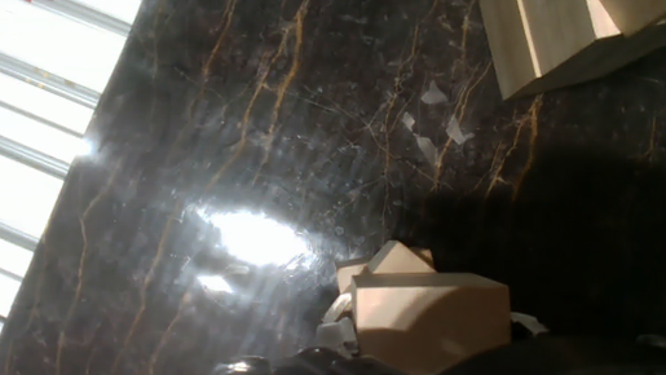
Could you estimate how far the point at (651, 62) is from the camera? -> Around 0.349 m.
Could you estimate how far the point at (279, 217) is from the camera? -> Around 0.338 m.
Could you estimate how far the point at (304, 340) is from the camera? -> Around 0.333 m.
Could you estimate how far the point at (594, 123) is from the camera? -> Around 0.345 m.
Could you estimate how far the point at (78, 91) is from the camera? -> Around 0.344 m.
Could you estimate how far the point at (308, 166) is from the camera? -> Around 0.341 m.
